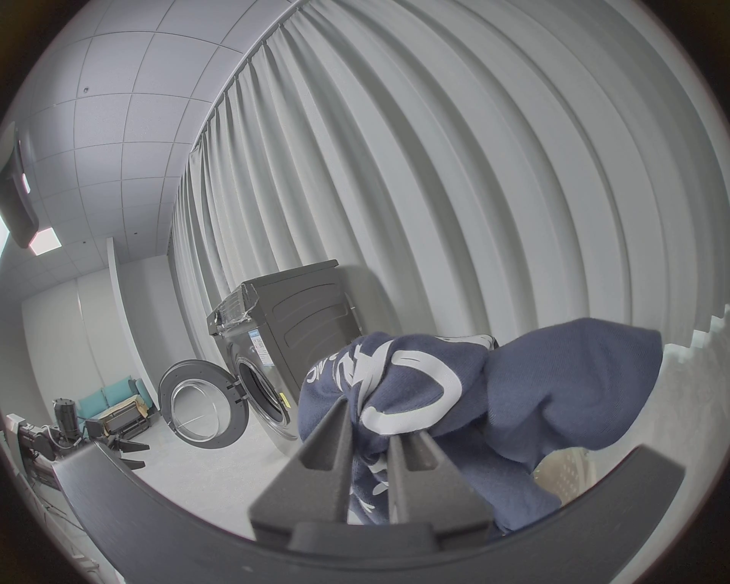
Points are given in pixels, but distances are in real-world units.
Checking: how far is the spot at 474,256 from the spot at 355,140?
714 mm
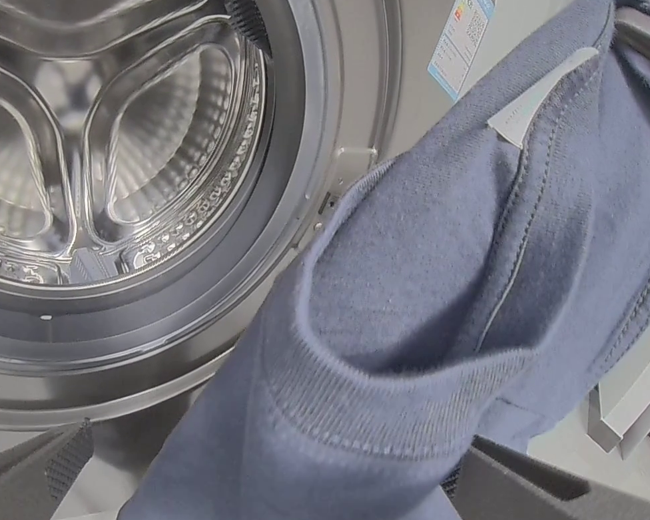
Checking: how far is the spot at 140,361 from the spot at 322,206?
203 mm
